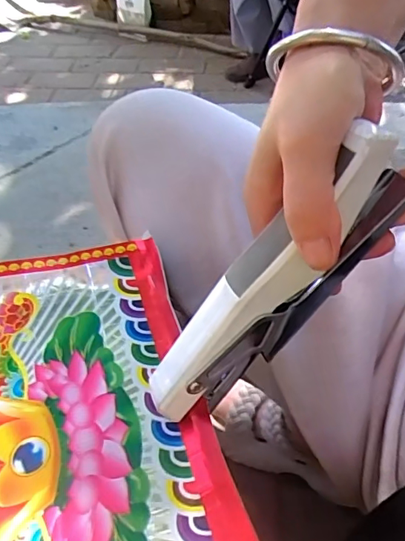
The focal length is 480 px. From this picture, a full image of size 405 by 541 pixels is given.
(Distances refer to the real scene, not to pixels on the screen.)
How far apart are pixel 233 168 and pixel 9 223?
517 mm

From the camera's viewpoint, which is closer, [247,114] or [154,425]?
[154,425]

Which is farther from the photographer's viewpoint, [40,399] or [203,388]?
[40,399]

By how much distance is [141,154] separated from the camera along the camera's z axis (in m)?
0.340

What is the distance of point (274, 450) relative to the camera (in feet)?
1.968

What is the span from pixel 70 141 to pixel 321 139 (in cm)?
77.6

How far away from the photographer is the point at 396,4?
9.19 inches

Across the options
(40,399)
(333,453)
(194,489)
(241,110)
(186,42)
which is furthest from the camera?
(186,42)

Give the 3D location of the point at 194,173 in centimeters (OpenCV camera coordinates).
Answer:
(-0.5, -6.8, 33.8)

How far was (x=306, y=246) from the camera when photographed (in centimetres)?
20.3

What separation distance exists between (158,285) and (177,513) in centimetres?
13.6

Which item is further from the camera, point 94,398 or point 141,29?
point 141,29

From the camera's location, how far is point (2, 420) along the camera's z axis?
0.869 feet

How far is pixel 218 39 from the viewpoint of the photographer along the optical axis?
2.176 meters

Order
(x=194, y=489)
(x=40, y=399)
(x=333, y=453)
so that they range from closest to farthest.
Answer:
(x=194, y=489)
(x=40, y=399)
(x=333, y=453)

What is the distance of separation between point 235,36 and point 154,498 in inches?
74.70

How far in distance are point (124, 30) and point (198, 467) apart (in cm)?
236.0

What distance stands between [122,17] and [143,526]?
2391 mm

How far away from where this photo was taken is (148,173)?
0.334 meters

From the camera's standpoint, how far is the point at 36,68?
2.138 m

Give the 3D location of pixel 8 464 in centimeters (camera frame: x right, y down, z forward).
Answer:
(-9.7, 9.7, 25.0)

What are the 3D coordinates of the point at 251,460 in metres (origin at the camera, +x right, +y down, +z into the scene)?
(0.062, 0.237, 0.612)

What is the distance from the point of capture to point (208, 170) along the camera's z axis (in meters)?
0.342
